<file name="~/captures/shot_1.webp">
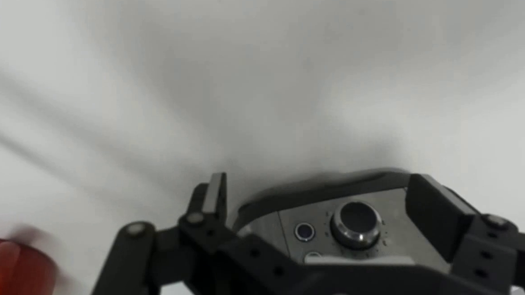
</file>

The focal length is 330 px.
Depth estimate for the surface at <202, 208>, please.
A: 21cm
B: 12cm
B
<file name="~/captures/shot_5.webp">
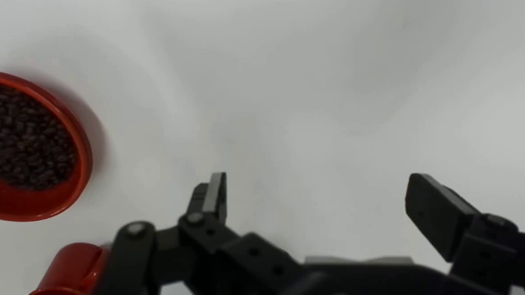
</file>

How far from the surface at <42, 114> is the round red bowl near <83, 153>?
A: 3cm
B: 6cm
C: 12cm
B
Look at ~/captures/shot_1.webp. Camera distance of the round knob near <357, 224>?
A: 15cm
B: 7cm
A
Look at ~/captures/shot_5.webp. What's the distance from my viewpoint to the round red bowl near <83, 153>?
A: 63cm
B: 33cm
B
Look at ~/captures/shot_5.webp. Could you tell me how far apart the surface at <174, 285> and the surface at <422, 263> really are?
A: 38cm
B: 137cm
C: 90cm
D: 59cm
A
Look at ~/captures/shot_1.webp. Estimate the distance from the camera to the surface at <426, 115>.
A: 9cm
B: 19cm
B
